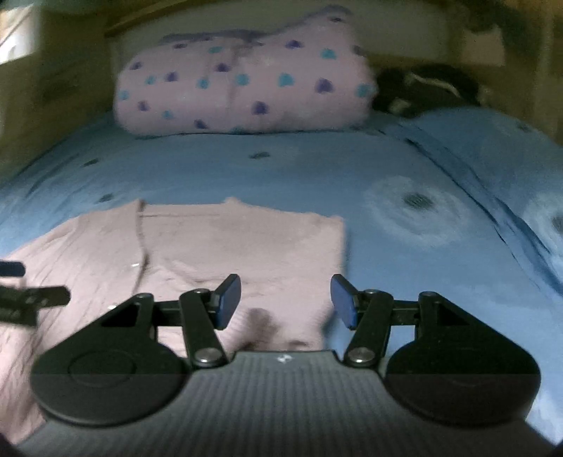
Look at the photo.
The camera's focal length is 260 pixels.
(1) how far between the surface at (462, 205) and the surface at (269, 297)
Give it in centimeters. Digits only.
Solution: 33.7
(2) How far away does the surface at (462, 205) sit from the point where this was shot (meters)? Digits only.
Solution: 0.349
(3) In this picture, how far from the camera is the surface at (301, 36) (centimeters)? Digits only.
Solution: 60.5
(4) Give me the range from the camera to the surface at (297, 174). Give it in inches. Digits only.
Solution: 18.9
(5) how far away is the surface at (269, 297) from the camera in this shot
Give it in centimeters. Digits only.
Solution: 22.4
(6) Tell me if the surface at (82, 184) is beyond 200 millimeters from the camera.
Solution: yes
